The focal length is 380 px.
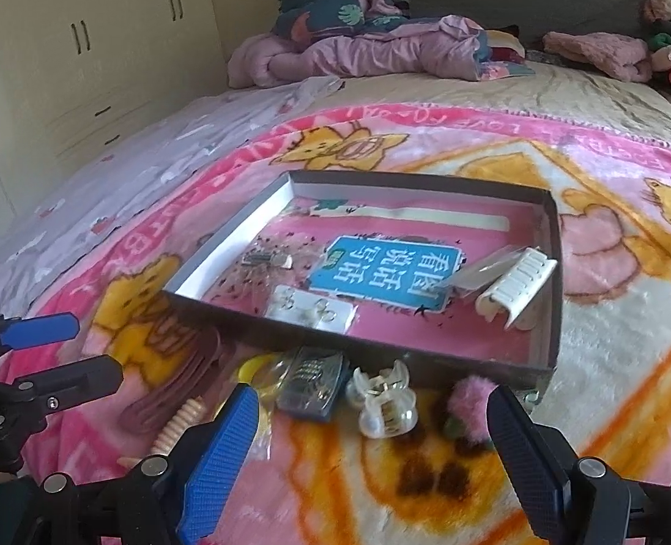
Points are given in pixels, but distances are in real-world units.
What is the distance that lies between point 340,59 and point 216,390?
1352 mm

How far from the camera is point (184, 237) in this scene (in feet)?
1.463

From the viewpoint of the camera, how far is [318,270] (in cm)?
33.3

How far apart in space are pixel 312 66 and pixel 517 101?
0.836 m

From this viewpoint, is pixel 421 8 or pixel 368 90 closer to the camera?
pixel 368 90

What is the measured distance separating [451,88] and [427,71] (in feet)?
0.937

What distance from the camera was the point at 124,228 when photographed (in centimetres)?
53.4

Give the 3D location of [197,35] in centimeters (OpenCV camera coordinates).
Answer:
(-108.2, -180.2, 230.6)

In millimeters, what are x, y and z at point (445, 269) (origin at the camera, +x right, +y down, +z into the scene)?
(92, -3, 306)

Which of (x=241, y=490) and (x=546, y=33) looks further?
(x=546, y=33)

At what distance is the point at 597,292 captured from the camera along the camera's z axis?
0.840 ft

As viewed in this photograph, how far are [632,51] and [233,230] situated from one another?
1.670 meters

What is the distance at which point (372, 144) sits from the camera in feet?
1.897

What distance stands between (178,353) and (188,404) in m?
0.066

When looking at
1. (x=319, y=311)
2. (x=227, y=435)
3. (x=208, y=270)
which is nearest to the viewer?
(x=227, y=435)

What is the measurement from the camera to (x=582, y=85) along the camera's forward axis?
926 mm

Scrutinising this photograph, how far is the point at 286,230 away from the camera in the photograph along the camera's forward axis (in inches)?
15.84

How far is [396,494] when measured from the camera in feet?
0.586

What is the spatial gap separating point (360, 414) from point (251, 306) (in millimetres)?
145

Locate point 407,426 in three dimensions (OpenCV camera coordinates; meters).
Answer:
(0.040, 0.087, 0.197)

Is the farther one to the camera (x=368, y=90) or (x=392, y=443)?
(x=368, y=90)

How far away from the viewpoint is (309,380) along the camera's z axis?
22.0cm

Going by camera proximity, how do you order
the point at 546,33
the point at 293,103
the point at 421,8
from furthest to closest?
the point at 421,8 → the point at 546,33 → the point at 293,103
